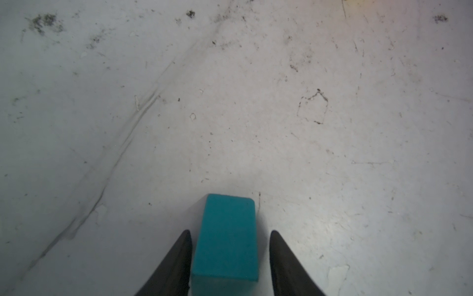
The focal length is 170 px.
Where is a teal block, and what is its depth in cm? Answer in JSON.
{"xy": [224, 272], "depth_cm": 7.3}
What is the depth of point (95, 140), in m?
0.104
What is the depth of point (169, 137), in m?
0.107
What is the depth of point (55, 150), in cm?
10.2
